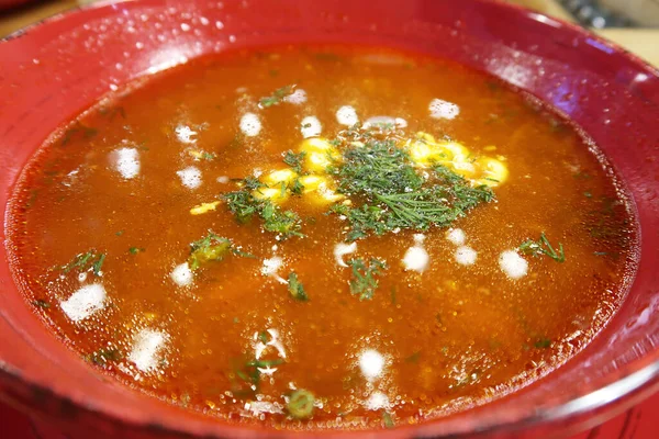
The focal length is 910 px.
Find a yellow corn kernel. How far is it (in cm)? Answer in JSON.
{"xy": [319, 154], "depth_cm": 22.5}
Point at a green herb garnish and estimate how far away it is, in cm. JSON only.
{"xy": [400, 190], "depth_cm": 21.3}
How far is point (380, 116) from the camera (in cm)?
24.0
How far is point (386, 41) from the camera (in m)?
0.269
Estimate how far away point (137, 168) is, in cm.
21.9
